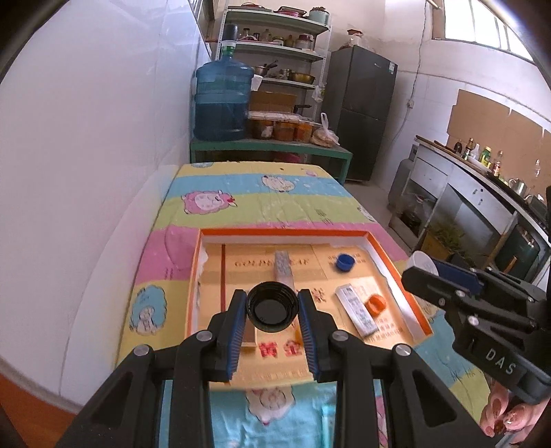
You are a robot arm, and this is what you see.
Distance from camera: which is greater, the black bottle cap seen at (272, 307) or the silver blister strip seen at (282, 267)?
silver blister strip
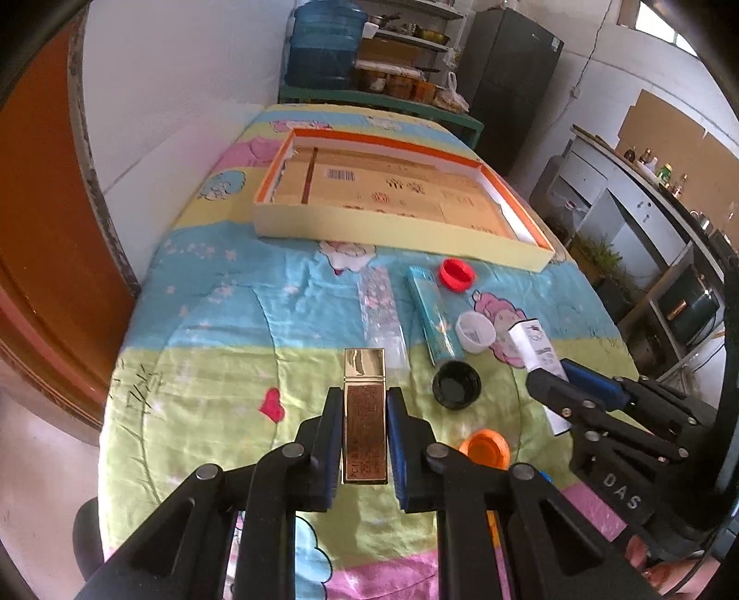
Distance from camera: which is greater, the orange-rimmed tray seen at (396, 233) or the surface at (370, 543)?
orange-rimmed tray seen at (396, 233)
